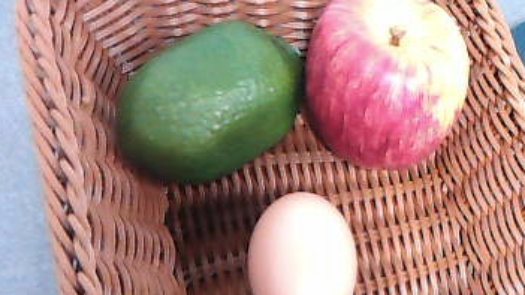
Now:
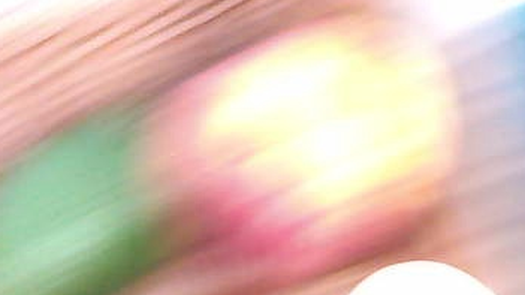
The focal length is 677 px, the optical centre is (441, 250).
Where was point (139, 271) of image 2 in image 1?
[283, 144]
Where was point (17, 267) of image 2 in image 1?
[229, 94]
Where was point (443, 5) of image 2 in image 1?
[513, 5]
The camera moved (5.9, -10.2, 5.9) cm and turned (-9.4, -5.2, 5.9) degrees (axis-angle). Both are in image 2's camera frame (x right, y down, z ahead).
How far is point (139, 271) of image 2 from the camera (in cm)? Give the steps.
In image 1: (283, 144)
Lens distortion: small
Corrected for the turn = (283, 144) rotated by (9.4, 5.2, -5.9) degrees = (326, 44)
Disparity in y = 44 − 271 = -227 px
Pixels from centre = 44 − 250 = -206 px
Depth = (focal length × move down − pixels from centre × move ahead) ÷ disparity = (677 × (-10.2) − (-206) × 5.9) ÷ (-227) = (-6905.4 − (-1215.4)) ÷ (-227) = -5690 ÷ (-227) = 25.1 cm
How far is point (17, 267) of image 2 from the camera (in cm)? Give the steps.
In image 1: (229, 94)
Lens distortion: small
Corrected for the turn = (229, 94) rotated by (9.4, 5.2, -5.9) degrees = (265, -2)
Disparity in y = -2 − 267 = -269 px
Pixels from centre = -2 − 250 = -252 px
Depth = (focal length × move down − pixels from centre × move ahead) ÷ disparity = (677 × (-10.2) − (-252) × 5.9) ÷ (-269) = (-6905.4 − (-1486.8)) ÷ (-269) = -5418.6 ÷ (-269) = 20.1 cm
